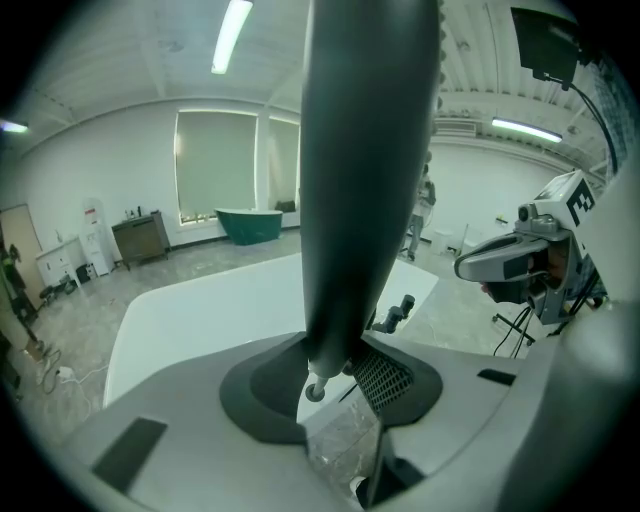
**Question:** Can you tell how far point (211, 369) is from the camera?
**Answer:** 0.07 m

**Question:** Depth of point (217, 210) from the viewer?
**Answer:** 2.15 m

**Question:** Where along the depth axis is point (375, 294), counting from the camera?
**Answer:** 0.08 m

